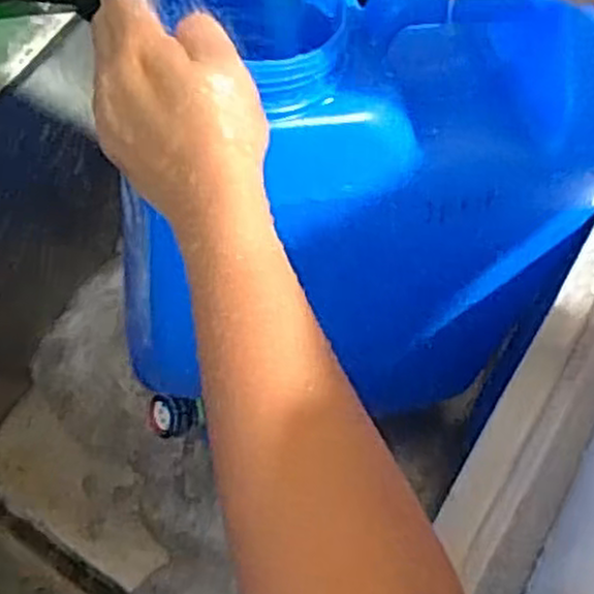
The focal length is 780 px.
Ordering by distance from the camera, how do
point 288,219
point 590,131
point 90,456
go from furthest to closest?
point 90,456 > point 590,131 > point 288,219

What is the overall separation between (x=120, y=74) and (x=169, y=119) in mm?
35

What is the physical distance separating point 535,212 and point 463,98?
0.310ft

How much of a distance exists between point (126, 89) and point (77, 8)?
308mm

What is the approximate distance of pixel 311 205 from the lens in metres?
0.42

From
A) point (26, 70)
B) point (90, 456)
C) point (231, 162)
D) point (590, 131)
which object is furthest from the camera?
point (90, 456)

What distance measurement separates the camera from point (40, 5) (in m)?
0.61

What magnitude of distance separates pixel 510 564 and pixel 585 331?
5.99 inches

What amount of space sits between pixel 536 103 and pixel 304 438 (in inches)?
11.26

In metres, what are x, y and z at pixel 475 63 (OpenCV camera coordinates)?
(0.112, -0.146, 0.477)

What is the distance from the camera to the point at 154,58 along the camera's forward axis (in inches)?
13.63

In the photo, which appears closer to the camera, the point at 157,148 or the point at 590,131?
the point at 157,148

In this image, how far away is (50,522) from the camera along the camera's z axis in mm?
782

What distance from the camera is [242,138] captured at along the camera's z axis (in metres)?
0.35

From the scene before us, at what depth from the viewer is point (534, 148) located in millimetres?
467

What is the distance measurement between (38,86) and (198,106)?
351 mm

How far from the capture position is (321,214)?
0.43 m

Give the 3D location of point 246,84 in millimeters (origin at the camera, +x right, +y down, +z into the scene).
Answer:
(-23, -98, 354)

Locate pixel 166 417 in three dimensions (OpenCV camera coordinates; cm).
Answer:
(-10.7, 9.9, 65.0)

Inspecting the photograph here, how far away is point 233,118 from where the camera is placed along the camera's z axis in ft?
1.13

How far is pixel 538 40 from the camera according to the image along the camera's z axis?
479 mm

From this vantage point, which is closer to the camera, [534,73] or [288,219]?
[288,219]

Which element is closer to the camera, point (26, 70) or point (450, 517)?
point (450, 517)
